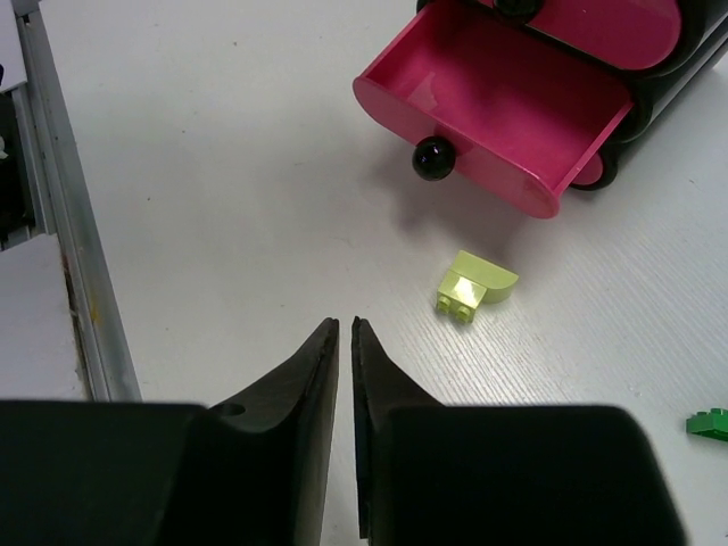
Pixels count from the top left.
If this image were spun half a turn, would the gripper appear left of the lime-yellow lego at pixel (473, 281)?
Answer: No
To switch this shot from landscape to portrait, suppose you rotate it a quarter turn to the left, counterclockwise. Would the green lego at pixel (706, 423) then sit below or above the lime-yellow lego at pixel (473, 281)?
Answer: Above
